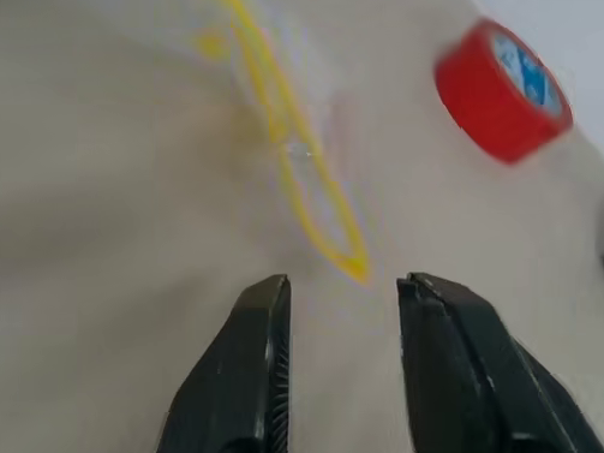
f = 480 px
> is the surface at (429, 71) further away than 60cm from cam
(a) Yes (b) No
b
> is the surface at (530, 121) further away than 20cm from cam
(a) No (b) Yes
b
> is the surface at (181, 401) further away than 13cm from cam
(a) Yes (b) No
b
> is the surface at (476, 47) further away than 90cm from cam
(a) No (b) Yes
a
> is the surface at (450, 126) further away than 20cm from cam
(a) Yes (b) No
a
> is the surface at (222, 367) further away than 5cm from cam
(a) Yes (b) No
a
